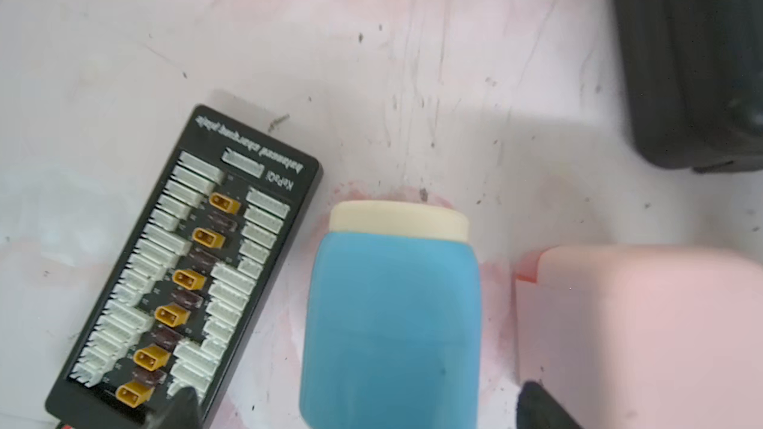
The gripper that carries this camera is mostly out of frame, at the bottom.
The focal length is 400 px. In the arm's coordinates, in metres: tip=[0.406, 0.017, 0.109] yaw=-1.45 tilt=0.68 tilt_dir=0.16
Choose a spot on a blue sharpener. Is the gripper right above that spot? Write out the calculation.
Blue sharpener: at (389, 339)
Spot straight below the gripper: (361, 390)
Error right in the image: about 0.008 m
Error up in the image: about 0.012 m
Image right, in the arm's axes = (cos(yaw), sin(yaw)) = (cos(-1.45), sin(-1.45)) = (0.121, -0.993)
Image up, in the arm's axes = (-sin(yaw), cos(yaw)) = (0.993, 0.121)
Move = error right * image right + error up * image up = 0.008 * (0.121, -0.993) + 0.012 * (0.993, 0.121) = (0.013, -0.006) m
New position = tip + move = (0.406, 0.017) + (0.013, -0.006) = (0.419, 0.011) m
Distance to move = sqrt(0.013^2 + (-0.006)^2) = 0.014 m
Lined up (within 0.02 m)? 0.014 < 0.02, so yes
